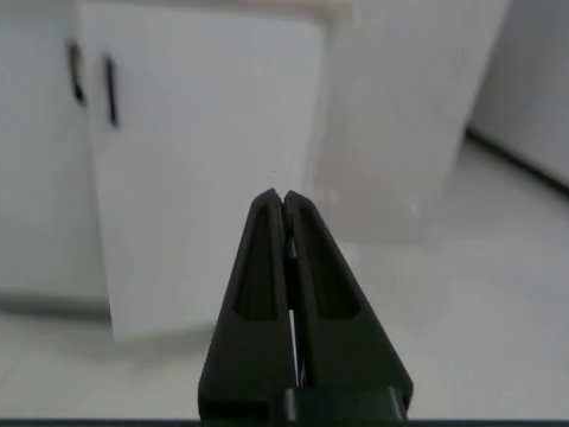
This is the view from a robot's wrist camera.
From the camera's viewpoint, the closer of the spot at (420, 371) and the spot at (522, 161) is the spot at (420, 371).
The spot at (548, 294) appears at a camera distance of one hundred twenty-eight centimetres.
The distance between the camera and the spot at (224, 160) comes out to seventy-two centimetres.
